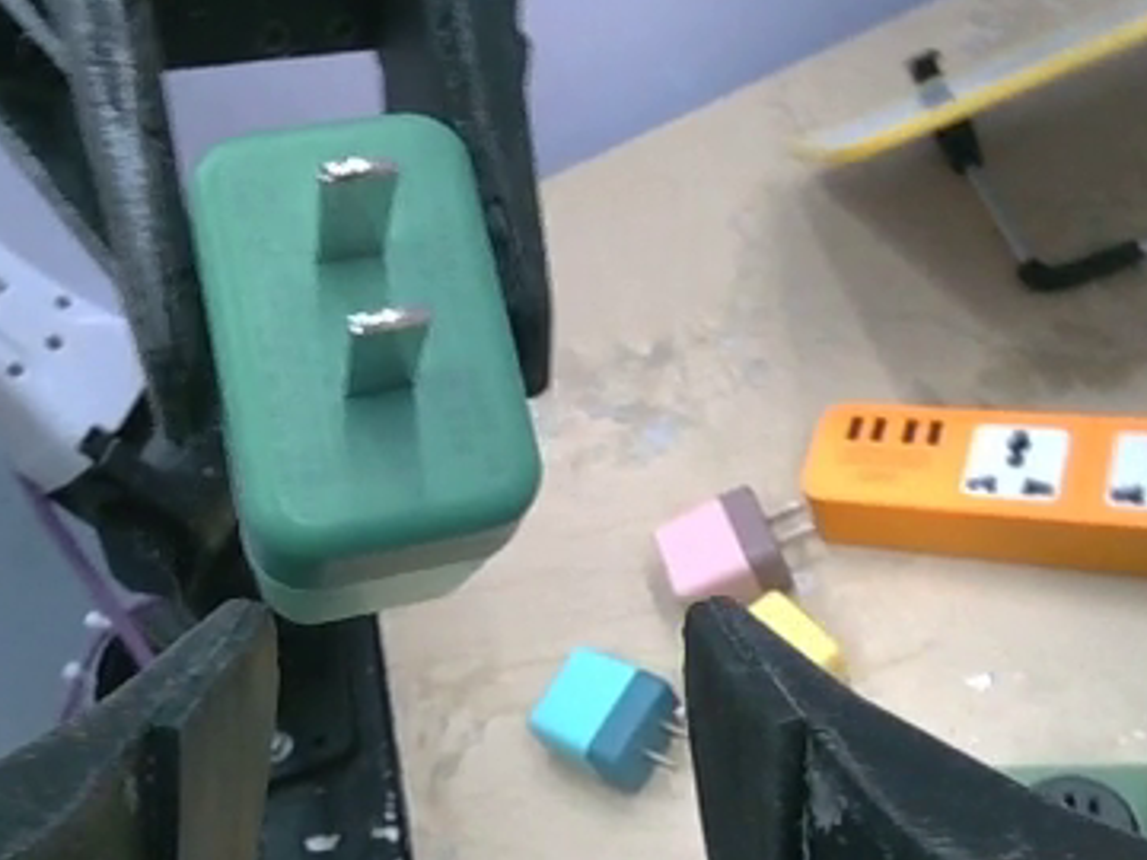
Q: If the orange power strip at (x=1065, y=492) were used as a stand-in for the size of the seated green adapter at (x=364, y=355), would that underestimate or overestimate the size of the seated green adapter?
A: overestimate
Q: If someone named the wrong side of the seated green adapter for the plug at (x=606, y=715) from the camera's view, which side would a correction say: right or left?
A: right
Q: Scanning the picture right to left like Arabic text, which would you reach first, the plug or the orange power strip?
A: the orange power strip
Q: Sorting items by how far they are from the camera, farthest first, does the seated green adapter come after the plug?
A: yes
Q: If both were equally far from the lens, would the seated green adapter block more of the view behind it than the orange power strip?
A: no
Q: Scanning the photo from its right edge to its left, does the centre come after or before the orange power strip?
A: after
